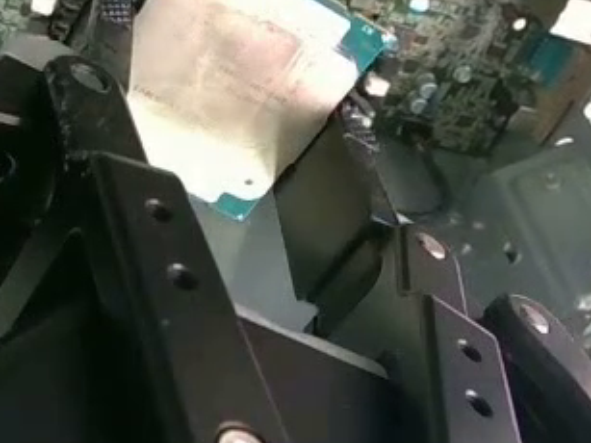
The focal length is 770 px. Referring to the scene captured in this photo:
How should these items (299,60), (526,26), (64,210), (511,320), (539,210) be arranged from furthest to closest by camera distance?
(526,26)
(539,210)
(299,60)
(511,320)
(64,210)

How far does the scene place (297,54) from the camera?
140 millimetres

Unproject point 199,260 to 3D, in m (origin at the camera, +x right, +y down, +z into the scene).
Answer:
(-0.010, 0.004, 0.083)

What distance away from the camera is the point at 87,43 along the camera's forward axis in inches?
4.91

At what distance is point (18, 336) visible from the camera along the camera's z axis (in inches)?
2.81

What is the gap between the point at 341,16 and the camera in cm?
13.9

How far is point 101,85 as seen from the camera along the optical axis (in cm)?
10.8

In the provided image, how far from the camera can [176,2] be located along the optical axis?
0.130 m

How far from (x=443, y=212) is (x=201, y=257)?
270 millimetres

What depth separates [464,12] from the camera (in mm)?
334

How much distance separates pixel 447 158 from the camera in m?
0.375

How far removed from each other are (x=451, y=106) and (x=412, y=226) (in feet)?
0.826

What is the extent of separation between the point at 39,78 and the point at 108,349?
5.1cm

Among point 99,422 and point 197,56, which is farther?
point 197,56

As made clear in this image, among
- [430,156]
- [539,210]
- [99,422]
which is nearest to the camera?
[99,422]

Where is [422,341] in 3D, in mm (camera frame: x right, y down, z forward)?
(15, 14, 98)

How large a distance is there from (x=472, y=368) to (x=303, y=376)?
2.2cm

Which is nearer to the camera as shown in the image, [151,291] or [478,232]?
[151,291]

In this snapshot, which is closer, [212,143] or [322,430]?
[322,430]

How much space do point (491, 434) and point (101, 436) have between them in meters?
0.043

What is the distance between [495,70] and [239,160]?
0.764 ft

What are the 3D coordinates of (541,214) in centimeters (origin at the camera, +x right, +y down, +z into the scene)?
(9.2, -0.4, 31.0)

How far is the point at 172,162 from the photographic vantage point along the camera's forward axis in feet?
0.499
